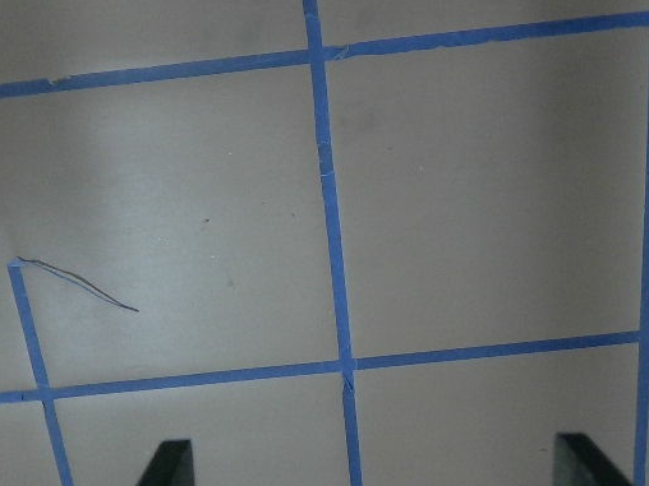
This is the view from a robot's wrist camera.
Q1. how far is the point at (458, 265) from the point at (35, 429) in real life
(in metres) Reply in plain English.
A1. As the crow flies, the point at (35, 429) to the point at (458, 265) is 0.371 m.

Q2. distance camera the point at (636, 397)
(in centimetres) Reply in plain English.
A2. The point at (636, 397) lies at roughly 48.7 cm from the camera.

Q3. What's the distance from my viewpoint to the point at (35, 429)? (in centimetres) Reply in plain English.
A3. The estimated depth of the point at (35, 429) from the camera is 49.4 cm.

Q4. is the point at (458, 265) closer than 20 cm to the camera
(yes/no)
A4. no

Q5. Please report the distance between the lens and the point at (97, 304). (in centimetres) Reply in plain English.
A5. Along the camera's viewing axis, the point at (97, 304) is 46.5 cm out.

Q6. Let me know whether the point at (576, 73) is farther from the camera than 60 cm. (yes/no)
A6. no

